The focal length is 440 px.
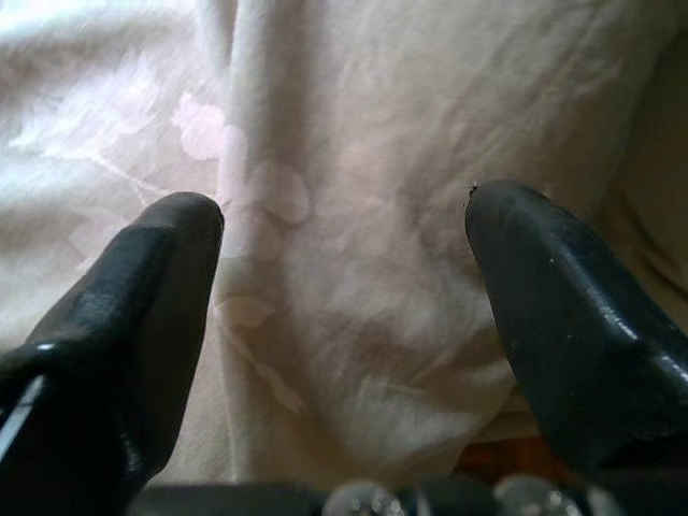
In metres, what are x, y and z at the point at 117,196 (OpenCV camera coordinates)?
(-0.071, -0.018, 0.137)

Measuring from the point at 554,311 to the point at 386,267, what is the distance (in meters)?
0.059

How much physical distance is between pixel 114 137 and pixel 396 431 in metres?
0.131

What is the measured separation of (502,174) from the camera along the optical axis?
0.375 ft

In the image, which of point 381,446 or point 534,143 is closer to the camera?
point 534,143

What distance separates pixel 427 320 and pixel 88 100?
13.1 cm

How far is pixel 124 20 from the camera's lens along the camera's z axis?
0.142m

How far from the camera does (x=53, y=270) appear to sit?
135 mm

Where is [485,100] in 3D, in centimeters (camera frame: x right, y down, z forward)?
(3.7, -3.9, 10.9)

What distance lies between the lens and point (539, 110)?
0.361 feet

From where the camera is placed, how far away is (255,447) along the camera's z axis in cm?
12.0

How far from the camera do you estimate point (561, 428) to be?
6.8cm

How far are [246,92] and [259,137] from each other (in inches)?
0.45

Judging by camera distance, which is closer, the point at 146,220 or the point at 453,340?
the point at 146,220

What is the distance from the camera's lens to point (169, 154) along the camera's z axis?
0.139 metres

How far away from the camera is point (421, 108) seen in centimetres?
11.1

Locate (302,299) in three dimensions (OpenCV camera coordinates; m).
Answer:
(-0.010, 0.013, 0.123)

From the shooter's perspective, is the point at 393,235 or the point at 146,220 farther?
the point at 393,235

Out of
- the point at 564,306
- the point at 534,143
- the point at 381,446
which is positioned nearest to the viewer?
the point at 564,306

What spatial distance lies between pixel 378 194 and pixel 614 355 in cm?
7.2

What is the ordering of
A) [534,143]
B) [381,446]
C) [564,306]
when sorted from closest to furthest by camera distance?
[564,306] → [534,143] → [381,446]

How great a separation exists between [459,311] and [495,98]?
0.058 m

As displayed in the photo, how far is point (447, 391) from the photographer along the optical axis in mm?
136
